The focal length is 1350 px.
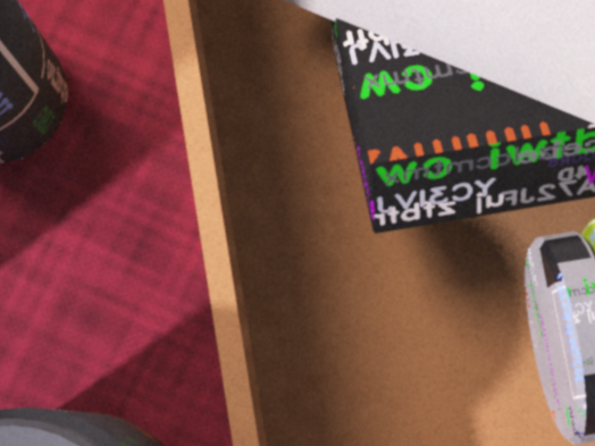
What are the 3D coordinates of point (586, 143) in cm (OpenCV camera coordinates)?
(9.4, -2.6, 44.1)

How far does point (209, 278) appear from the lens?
0.43 meters

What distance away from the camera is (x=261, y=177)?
1.675 feet

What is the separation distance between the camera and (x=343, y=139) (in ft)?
1.68

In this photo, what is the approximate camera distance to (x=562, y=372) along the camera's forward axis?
40.3 centimetres

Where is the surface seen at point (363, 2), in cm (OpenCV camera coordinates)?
(2.2, -7.3, 45.1)

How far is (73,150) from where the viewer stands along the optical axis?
1.693 feet

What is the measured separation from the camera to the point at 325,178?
0.51 metres

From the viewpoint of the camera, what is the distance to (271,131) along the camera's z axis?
51.3cm

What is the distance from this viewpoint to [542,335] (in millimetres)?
426

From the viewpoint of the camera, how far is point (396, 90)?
0.45 meters

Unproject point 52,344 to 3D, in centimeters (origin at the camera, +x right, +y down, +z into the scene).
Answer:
(-9.1, 4.5, 50.5)

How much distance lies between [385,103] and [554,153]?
0.190 feet
